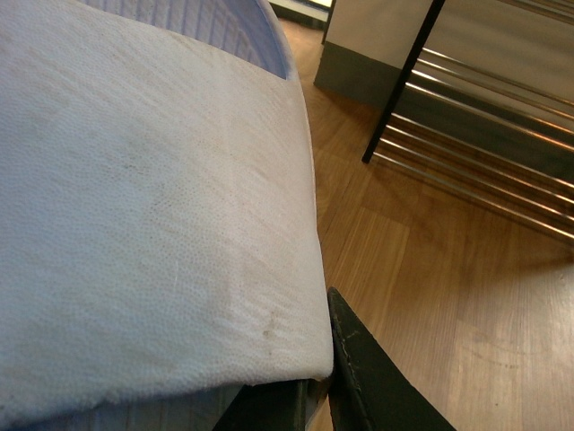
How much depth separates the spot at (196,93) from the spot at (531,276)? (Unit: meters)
0.575 m

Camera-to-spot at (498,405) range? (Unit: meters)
0.488 m

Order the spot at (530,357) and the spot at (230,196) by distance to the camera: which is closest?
the spot at (230,196)

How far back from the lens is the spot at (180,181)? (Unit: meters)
0.064 m

